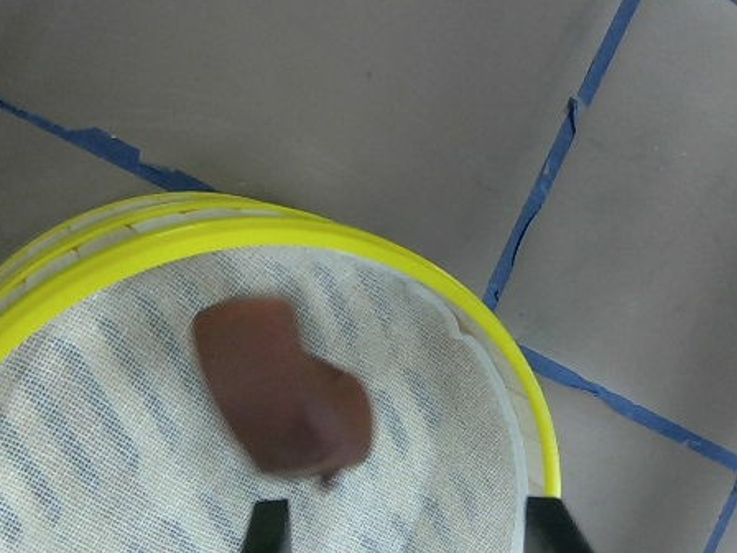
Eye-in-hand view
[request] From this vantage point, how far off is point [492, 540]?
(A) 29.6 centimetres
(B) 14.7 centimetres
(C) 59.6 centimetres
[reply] A
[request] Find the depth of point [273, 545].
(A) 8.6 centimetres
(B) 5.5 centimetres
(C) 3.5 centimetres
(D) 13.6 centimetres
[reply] D
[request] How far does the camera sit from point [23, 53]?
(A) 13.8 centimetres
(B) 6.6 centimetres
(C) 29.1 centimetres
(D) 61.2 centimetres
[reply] C
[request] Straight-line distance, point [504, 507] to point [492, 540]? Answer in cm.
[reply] 1.5 centimetres.
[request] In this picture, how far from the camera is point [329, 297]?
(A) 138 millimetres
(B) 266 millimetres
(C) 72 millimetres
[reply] B
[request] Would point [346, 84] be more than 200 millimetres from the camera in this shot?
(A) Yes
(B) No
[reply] A
